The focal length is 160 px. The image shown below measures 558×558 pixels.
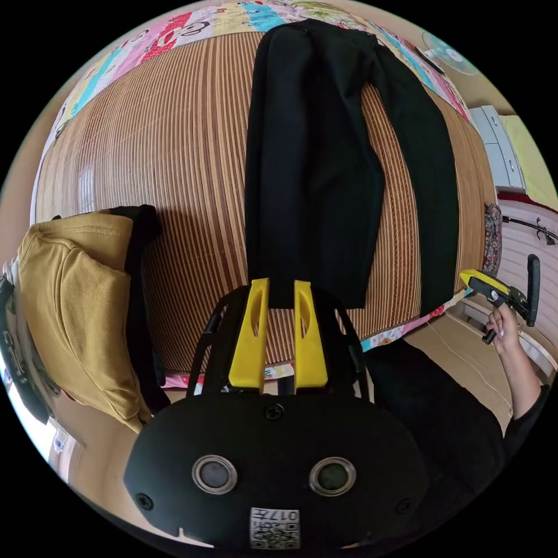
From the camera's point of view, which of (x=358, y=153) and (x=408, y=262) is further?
(x=408, y=262)

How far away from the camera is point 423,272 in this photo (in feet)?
1.069

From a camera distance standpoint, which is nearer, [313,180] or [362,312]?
[313,180]

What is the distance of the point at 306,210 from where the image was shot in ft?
0.811

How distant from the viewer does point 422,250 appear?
12.16 inches

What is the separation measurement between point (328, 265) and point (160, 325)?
34.5 cm

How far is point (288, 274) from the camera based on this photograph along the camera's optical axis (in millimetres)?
270

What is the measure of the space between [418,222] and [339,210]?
0.238 meters

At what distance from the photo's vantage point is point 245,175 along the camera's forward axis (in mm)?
218

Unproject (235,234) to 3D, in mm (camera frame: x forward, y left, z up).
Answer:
(245, 72, 80)

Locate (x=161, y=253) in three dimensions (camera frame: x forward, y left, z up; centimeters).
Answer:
(23.3, 20.7, 5.4)

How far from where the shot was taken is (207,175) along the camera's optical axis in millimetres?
212

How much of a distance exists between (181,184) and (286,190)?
0.574 feet

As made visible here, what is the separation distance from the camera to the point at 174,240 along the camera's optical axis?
23.1 cm

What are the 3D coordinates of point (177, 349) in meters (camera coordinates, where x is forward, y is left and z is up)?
(0.283, 0.216, -0.133)

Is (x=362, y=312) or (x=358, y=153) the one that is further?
(x=362, y=312)

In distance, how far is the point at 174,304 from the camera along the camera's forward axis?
259 mm

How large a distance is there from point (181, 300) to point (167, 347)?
122 mm

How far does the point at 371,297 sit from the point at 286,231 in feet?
0.752

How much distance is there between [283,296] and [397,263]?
27.1 centimetres

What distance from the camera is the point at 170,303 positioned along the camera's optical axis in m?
0.258
